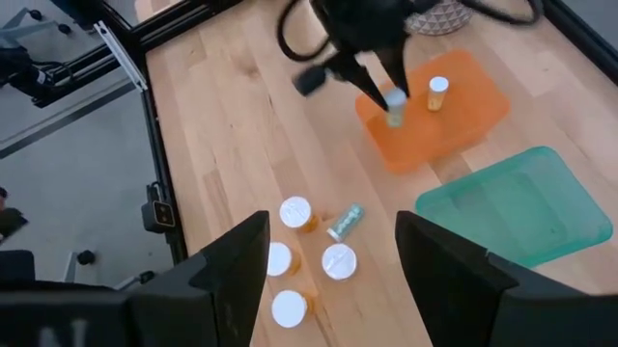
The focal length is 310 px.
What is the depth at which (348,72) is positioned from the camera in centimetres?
34.8

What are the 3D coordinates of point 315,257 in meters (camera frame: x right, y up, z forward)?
(0.010, -0.130, 0.484)

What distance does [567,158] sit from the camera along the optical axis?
0.444 m

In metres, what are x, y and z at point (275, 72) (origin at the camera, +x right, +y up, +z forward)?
(-0.066, 0.200, 0.623)

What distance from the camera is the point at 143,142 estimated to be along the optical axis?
1.717m

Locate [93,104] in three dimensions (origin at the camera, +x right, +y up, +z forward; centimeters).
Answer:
(-132.5, 42.3, 191.8)

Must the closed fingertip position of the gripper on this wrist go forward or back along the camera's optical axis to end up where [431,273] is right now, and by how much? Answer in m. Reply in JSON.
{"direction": "back", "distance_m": 0.025}

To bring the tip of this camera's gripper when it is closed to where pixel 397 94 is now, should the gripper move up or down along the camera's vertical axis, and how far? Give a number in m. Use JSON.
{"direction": "up", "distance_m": 0.115}

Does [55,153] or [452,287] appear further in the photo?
[55,153]

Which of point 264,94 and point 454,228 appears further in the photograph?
point 264,94

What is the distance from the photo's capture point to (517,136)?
1.547 feet

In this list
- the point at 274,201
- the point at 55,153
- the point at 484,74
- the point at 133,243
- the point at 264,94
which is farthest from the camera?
the point at 55,153

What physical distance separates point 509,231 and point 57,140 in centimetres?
233.7

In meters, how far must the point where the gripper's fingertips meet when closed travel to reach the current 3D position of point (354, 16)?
0.262

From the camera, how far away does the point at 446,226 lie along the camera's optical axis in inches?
17.87

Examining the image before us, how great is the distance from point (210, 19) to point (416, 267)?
0.781 meters

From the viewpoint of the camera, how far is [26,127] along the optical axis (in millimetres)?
2001

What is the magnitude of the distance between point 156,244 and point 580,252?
60.70 inches

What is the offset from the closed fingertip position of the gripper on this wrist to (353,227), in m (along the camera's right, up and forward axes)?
(0.059, -0.066, 0.376)

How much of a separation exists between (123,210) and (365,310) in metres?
1.545

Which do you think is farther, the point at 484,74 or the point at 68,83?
the point at 68,83

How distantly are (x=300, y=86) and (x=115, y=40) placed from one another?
539 millimetres

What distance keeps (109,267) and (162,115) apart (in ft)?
3.975

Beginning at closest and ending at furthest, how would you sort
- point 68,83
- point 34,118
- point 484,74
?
point 484,74 → point 68,83 → point 34,118

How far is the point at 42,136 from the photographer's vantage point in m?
1.936

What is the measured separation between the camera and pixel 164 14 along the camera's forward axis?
0.731 meters

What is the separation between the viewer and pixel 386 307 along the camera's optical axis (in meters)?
0.438
